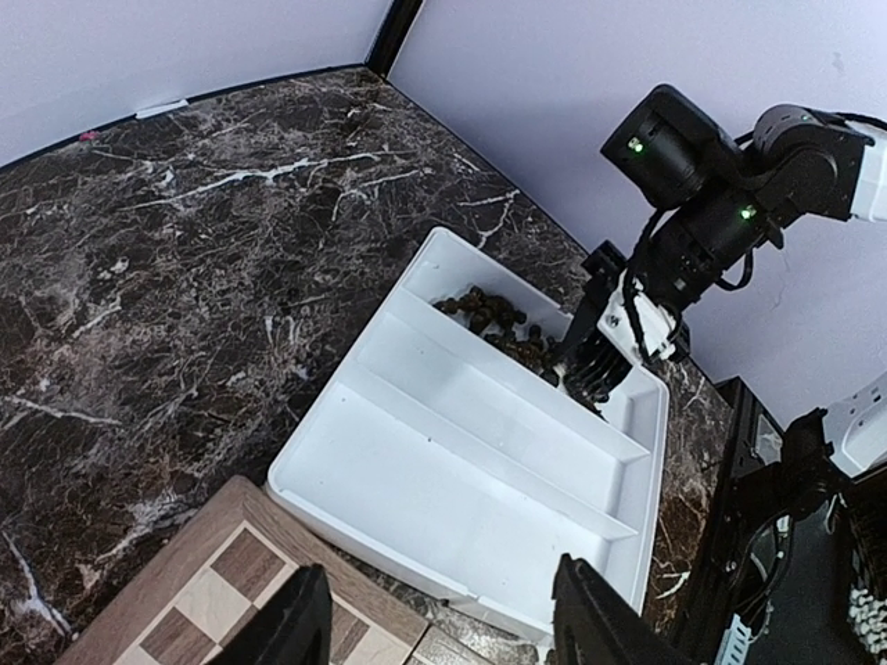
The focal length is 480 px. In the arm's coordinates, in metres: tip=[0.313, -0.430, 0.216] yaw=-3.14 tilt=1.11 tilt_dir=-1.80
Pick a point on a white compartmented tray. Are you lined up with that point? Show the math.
White compartmented tray: at (448, 467)
Going straight down, the gripper lands at: (296, 613)
Error right in the image ≈ 0.098 m
Error up in the image ≈ 0.110 m
Image right, in the arm's axes = (cos(yaw), sin(yaw)) = (cos(-3.14), sin(-3.14)) = (-1.000, -0.002)
Image up, in the arm's axes = (-sin(yaw), cos(yaw)) = (0.002, -1.000)
Move = error right · image right + error up · image up = 0.098 · (-1.000, -0.002) + 0.110 · (0.002, -1.000) = (-0.098, -0.110) m
New position = tip + move = (0.313, -0.430) + (-0.098, -0.110) = (0.215, -0.540) m
Distance to move = √((-0.098)² + (-0.110)²) = 0.147 m
Lined up (within 0.02 m)? 0.147 ≥ 0.02, so no
